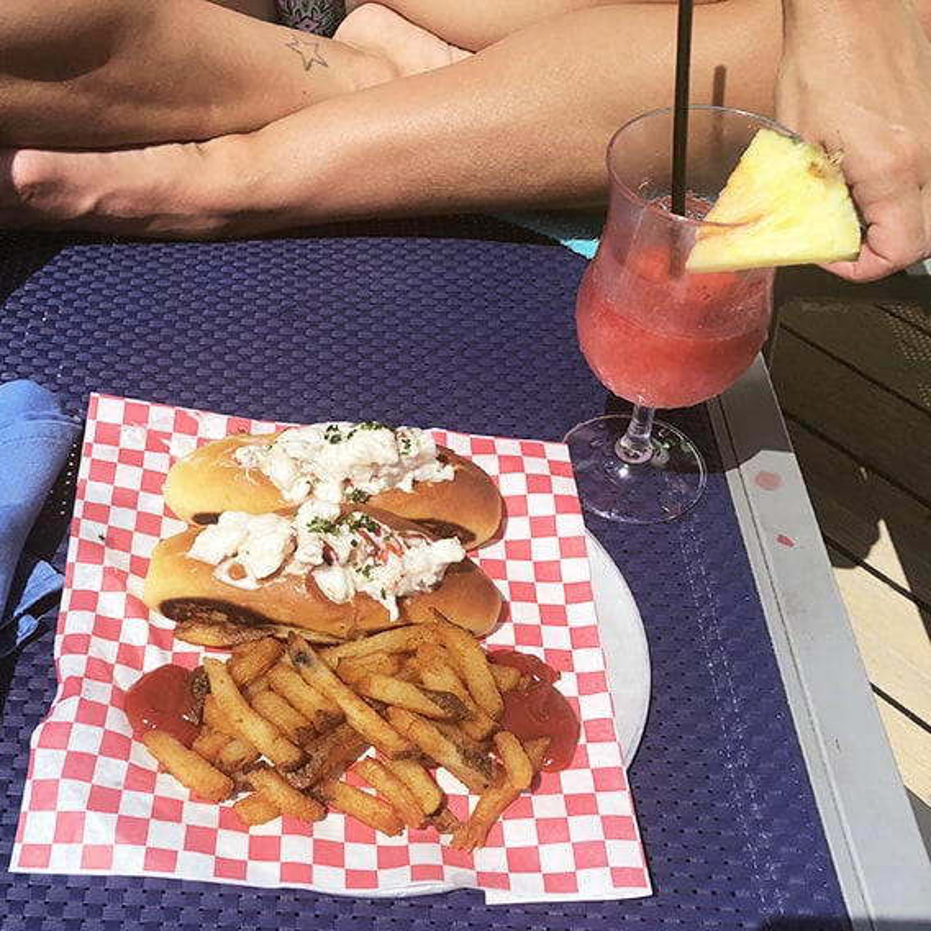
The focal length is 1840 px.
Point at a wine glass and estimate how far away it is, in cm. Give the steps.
Position in the image: (661, 313)
Edges: (635, 523), (690, 107)
Span in the image = √((690 - 635)² + (523 - 107)²) = 420 px
Actual span ≈ 21.1 cm
Distance = focal length × actual span / span in the image = 1840 × 21.1 / 420 = 92.4 cm
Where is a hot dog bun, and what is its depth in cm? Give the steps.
Position in the image: (305, 589)
Edges: (145, 589), (492, 582)
Span in the image = √((492 - 145)² + (589 - 582)²) = 347 px
Actual span ≈ 16.9 cm
Distance = focal length × actual span / span in the image = 1840 × 16.9 / 347 = 89.6 cm
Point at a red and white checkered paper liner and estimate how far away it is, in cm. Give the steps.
Position in the image: (331, 853)
Edges: (56, 661), (617, 749)
Span in the image = √((617 - 56)² + (749 - 661)²) = 568 px
Actual span ≈ 26.3 cm
Distance = focal length × actual span / span in the image = 1840 × 26.3 / 568 = 85.2 cm
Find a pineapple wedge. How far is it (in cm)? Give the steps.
Position in the image: (779, 210)
Edges: (690, 249), (843, 182)
Span in the image = √((843 - 690)² + (249 - 182)²) = 167 px
Actual span ≈ 7.6 cm
Distance = focal length × actual span / span in the image = 1840 × 7.6 / 167 = 83.7 cm
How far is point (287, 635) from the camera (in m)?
0.898
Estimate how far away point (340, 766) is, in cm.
85.7
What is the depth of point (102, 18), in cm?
105.2
